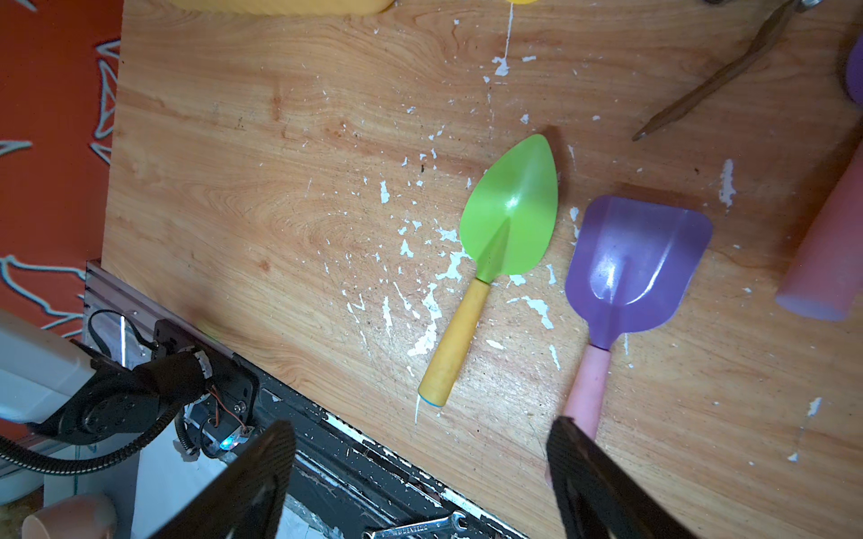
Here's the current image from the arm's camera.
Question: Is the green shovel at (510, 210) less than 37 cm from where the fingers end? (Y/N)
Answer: Y

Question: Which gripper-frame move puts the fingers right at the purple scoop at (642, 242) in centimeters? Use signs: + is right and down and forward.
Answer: 15.0, -0.7, 13.1

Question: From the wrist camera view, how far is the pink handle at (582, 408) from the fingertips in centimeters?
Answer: 17.6

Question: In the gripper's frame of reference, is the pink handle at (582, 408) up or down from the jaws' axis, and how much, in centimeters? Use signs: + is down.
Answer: 9.8

